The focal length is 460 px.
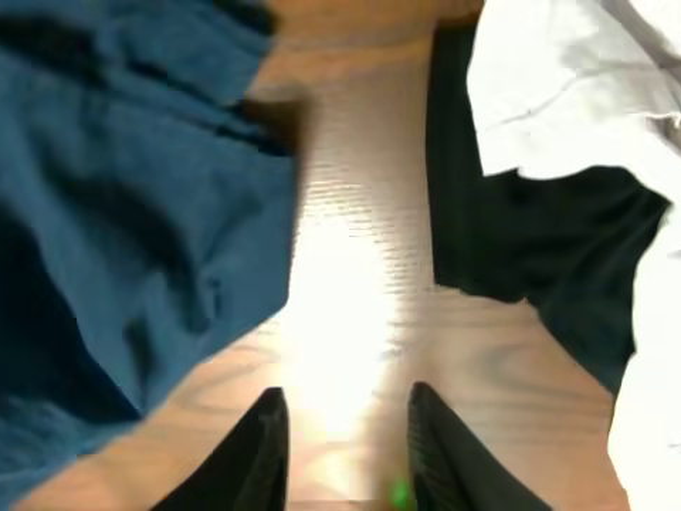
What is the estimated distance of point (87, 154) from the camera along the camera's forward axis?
279mm

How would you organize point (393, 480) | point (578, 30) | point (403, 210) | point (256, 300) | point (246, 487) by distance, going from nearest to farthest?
point (246, 487) < point (578, 30) < point (403, 210) < point (256, 300) < point (393, 480)

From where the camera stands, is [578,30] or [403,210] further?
[403,210]

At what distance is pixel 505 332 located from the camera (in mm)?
304

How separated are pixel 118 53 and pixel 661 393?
37.8 centimetres

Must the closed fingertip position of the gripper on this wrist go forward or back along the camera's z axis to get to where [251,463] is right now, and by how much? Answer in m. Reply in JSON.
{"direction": "back", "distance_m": 0.027}

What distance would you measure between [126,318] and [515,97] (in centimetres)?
25.8

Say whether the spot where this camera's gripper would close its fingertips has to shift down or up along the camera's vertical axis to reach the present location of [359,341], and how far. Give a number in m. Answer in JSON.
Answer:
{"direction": "down", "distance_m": 0.025}

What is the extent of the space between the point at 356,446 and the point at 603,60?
12.22 inches

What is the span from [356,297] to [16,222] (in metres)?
0.23

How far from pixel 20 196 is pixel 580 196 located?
0.34m

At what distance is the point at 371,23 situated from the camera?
0.759 feet

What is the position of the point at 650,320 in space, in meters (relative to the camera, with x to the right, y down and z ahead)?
(0.179, 0.037, 0.262)

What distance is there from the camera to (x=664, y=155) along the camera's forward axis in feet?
0.70

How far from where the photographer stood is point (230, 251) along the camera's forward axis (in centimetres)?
28.9

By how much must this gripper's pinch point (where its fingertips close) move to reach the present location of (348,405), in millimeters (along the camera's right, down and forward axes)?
(5, 79, 255)

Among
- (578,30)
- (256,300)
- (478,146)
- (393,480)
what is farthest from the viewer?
(393,480)

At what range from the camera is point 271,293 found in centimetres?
30.5

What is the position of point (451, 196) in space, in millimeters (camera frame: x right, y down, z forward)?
(62, -33, 256)

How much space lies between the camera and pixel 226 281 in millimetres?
297

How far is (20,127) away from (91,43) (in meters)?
0.07

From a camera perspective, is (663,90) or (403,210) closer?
(663,90)

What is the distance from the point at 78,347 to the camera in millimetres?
302

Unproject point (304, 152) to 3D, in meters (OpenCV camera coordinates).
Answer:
(-0.021, -0.059, 0.266)

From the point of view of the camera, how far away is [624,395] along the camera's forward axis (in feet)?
0.94

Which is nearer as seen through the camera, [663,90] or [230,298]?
[663,90]

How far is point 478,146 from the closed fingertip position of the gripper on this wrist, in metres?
0.18
